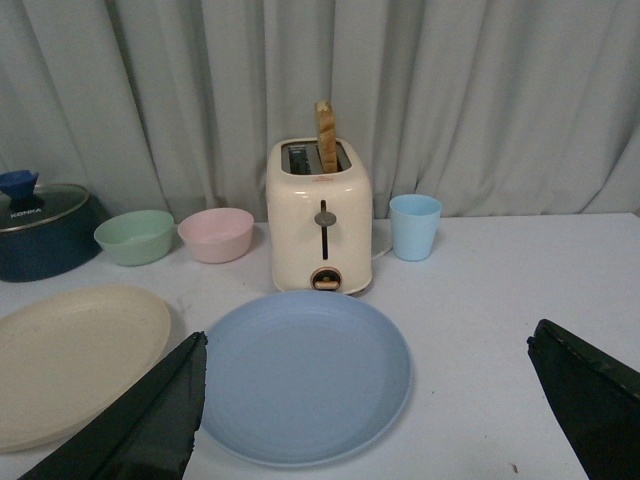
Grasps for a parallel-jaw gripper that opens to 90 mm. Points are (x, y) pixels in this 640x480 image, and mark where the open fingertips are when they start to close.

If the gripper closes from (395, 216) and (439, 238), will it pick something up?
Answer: No

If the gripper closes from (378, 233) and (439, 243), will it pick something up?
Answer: No

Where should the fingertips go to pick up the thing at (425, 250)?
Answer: [[387, 229], [443, 232]]

